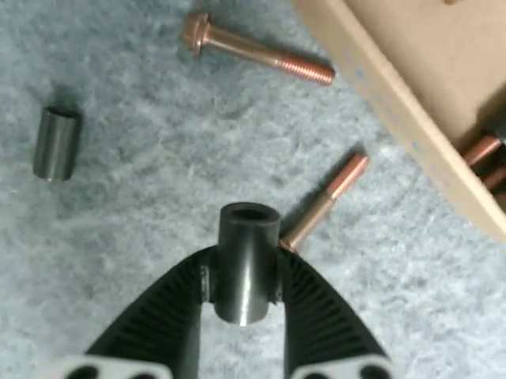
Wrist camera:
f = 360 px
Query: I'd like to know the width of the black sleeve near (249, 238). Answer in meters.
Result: 0.023 m, roughly.
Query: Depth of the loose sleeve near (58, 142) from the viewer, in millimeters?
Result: Around 176 mm.
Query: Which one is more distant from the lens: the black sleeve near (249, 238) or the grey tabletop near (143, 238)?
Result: The grey tabletop sits farther back.
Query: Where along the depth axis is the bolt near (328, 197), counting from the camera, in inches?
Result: The camera is 7.6 in from the bolt near (328, 197).
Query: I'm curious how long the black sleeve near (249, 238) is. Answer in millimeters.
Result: It's 40 mm long.
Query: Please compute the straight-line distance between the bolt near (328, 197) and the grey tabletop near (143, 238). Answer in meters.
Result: About 0.108 m, straight-line.
